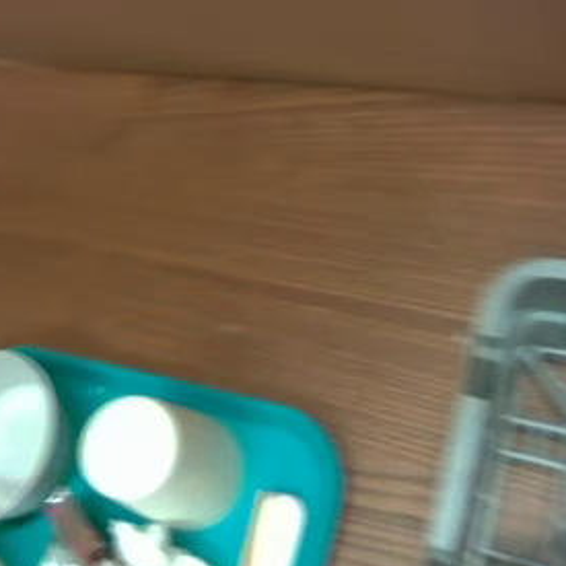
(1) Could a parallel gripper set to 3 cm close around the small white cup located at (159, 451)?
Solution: no
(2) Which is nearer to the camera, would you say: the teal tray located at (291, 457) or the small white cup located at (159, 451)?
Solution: The nearer one is the small white cup.
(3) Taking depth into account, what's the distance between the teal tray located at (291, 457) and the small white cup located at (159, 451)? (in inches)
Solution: approx 3.8 in
